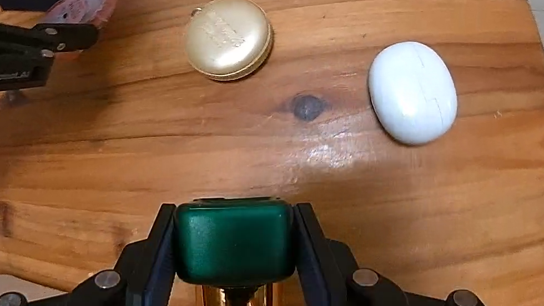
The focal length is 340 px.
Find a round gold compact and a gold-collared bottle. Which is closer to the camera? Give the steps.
Round gold compact: at (228, 38), depth ≈ 19.1 cm
Gold-collared bottle: at (233, 246), depth ≈ 9.4 cm
Compare the depths: 9.4 < 19.1
Answer: gold-collared bottle
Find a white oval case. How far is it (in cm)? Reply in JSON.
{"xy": [411, 93], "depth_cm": 15.2}
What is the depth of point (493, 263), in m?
0.14
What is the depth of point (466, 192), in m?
0.15
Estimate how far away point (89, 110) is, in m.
0.23
